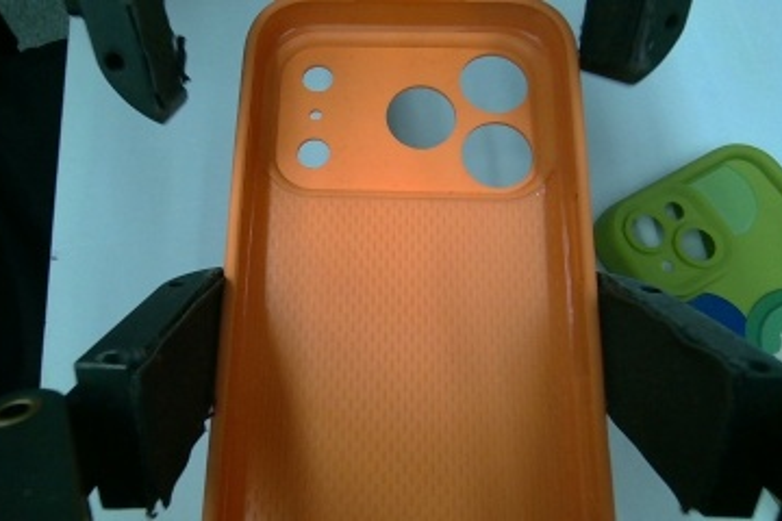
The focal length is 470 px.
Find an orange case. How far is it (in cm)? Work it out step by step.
Location: (411, 407)
Edge pixels: (226, 260), (591, 260)
Apparent span = 591 − 226 = 365 px
Real span ≈ 6.8 cm
Depth = focal length × real span ÷ apparent span = 470 × 6.8 ÷ 365 = 8.8 cm
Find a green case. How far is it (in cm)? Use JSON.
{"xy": [711, 235], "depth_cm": 16.8}
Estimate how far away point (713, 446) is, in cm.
6.0
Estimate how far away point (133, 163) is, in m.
0.19
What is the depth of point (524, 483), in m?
0.09
